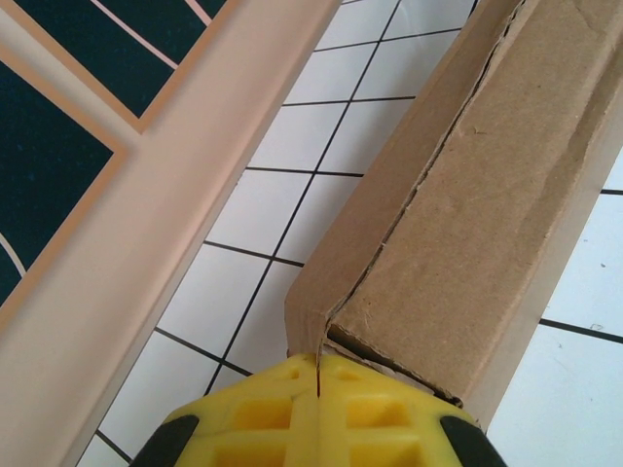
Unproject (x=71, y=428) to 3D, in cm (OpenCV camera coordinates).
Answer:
(-22.4, 18.1, 35.8)

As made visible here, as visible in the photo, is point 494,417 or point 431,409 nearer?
point 431,409

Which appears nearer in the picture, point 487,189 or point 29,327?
point 487,189

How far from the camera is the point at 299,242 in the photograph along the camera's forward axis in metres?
0.353

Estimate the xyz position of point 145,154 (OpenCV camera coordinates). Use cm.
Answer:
(-16.6, -8.3, 38.8)

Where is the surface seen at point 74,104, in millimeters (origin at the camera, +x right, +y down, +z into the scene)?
(-204, -114, 331)

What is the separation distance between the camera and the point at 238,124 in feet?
1.563

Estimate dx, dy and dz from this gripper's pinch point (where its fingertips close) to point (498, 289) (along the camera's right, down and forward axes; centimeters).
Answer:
(5.2, -1.9, 1.4)

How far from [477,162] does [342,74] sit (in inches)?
14.76

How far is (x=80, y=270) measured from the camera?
1.160ft

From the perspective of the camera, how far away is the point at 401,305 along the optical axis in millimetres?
110

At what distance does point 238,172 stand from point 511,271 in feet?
1.236

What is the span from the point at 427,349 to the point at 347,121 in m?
0.344

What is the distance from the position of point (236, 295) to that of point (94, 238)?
0.473 ft

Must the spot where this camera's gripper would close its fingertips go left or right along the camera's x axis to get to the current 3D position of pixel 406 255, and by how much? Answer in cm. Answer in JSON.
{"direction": "right", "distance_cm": 2.8}

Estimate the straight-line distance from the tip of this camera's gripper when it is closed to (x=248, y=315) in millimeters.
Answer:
250

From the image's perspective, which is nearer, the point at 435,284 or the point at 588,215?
the point at 435,284

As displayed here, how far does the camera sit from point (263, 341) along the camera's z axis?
31.6cm

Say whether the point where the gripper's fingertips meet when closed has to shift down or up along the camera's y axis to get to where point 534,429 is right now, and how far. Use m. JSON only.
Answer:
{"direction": "down", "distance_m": 0.072}

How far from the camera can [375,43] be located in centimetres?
46.2

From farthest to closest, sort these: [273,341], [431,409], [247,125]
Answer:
[247,125] → [273,341] → [431,409]

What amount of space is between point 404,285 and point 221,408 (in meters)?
0.065

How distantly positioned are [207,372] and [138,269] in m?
0.143

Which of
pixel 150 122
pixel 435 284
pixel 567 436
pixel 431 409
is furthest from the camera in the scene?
pixel 150 122

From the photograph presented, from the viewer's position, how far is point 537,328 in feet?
0.763

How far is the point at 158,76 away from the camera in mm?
388

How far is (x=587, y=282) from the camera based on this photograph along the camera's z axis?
0.233 metres
